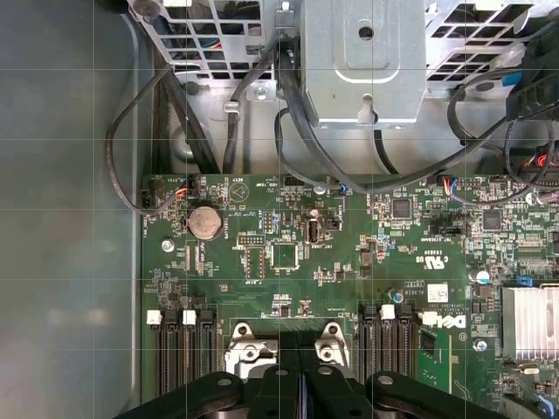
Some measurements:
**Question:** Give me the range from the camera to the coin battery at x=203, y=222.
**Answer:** 209 millimetres, roughly.

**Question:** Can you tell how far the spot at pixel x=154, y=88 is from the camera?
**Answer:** Around 228 millimetres.

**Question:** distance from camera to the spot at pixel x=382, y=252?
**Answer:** 216 millimetres, roughly.

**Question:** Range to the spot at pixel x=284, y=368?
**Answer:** Depth: 115 millimetres.

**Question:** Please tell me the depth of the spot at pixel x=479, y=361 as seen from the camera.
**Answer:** 215 millimetres.

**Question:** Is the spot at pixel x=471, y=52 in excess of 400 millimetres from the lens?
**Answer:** no

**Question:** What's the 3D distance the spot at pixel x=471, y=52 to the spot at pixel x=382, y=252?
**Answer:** I'd say 123 millimetres.

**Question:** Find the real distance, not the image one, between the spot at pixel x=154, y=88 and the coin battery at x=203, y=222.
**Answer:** Close to 97 millimetres.

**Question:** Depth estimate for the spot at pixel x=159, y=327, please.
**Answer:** Its depth is about 199 millimetres.

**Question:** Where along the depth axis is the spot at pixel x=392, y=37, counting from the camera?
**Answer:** Roughly 137 millimetres.

